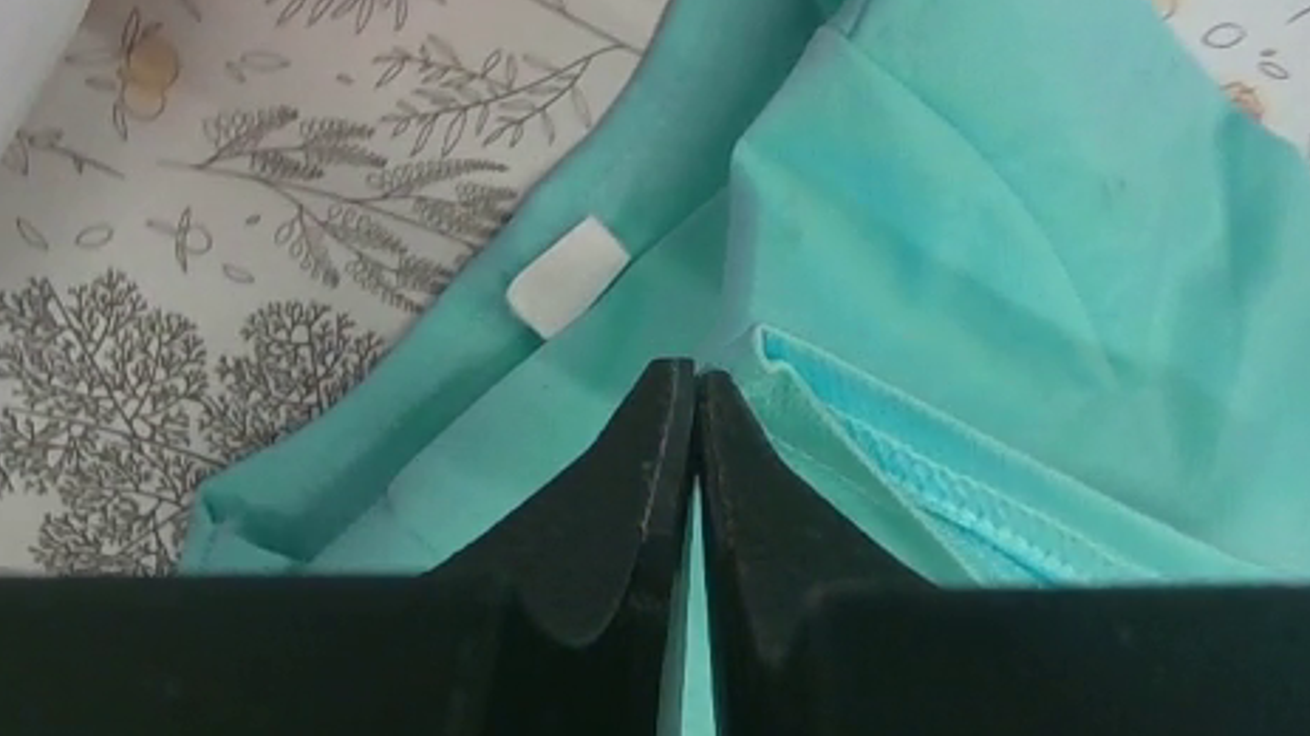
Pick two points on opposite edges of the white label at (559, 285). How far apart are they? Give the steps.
Real span ≈ 2.5 cm
Edges: (525, 320), (609, 236)
Apparent span = √((609 − 525)² + (320 − 236)²) = 119 px
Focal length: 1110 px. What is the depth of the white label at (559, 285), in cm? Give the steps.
Distance = focal length × real span ÷ apparent span = 1110 × 2.5 ÷ 119 = 23.3 cm
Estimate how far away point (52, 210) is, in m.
0.22
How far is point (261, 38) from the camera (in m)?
0.23
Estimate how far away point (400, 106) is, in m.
0.23
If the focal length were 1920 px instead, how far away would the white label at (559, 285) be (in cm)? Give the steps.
Distance = focal length × real span ÷ apparent span = 1920 × 2.5 ÷ 119 = 40.3 cm
